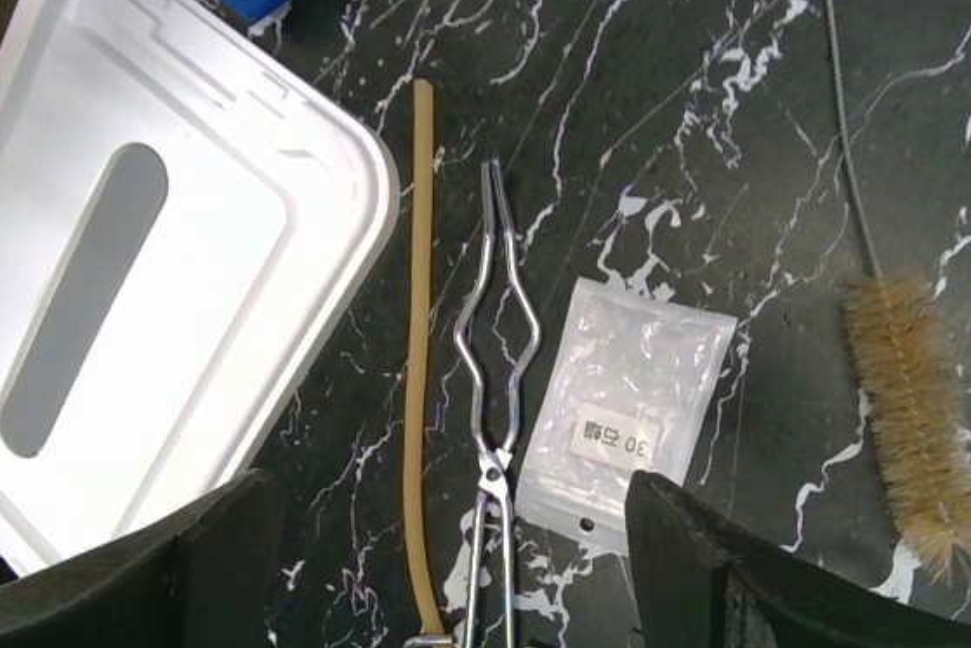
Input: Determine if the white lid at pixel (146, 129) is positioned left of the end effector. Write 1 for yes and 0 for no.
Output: 1
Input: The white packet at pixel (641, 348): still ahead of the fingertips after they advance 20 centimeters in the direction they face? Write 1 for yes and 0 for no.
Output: 0
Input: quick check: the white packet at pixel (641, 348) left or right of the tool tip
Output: Right
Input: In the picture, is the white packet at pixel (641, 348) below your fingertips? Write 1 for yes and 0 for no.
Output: 0
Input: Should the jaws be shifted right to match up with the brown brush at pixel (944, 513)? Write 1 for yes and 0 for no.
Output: 1
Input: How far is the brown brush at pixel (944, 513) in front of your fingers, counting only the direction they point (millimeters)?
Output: 35 millimeters
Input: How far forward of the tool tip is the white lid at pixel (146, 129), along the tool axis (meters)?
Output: 0.220 meters
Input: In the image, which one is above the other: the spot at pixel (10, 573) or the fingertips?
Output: The fingertips
